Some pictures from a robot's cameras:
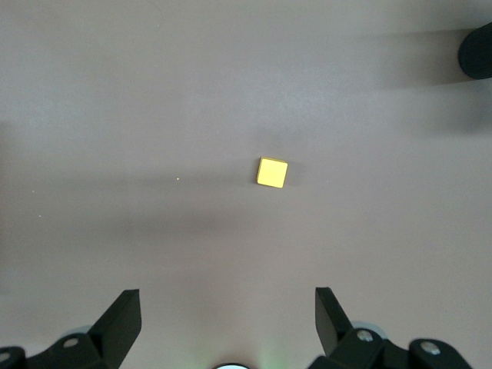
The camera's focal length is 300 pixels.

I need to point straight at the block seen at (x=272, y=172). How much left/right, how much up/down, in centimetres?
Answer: right 6.2cm / up 3.7cm
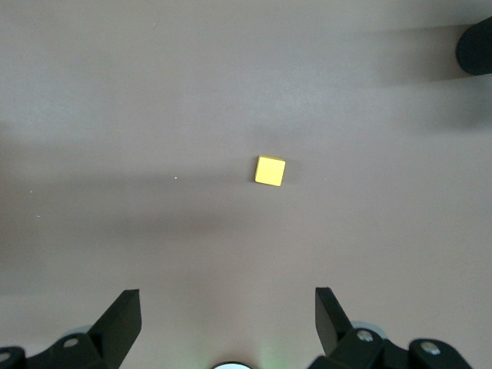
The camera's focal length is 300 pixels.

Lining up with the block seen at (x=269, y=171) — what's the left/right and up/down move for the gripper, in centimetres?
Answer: right 5.6cm / up 3.9cm
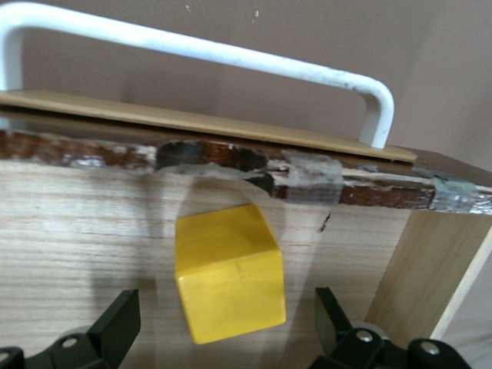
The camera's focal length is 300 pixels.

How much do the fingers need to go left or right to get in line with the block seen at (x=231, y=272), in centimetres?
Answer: right 0.3cm
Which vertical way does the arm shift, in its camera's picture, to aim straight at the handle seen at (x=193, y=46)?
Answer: up
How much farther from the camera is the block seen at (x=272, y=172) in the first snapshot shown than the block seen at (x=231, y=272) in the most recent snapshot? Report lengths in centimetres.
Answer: 43.6cm
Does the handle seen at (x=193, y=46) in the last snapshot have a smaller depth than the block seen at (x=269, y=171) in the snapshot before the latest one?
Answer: yes
